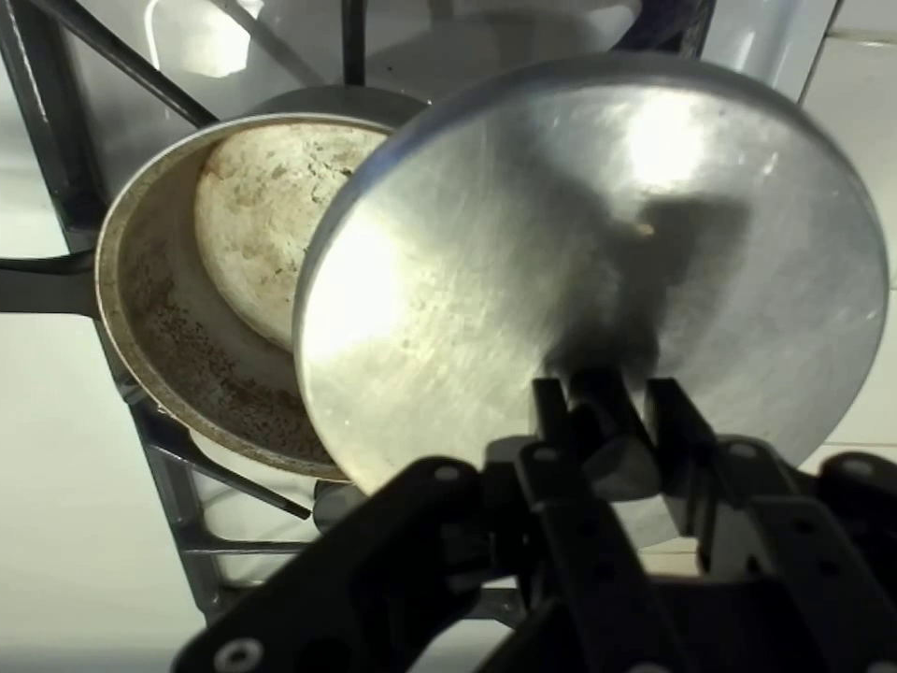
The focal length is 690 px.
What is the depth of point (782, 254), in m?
0.155
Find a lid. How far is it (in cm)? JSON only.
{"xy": [480, 307], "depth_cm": 15.9}
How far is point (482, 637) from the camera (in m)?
0.579
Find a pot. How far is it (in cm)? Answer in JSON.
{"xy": [180, 365], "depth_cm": 26.9}
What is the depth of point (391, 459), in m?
0.184
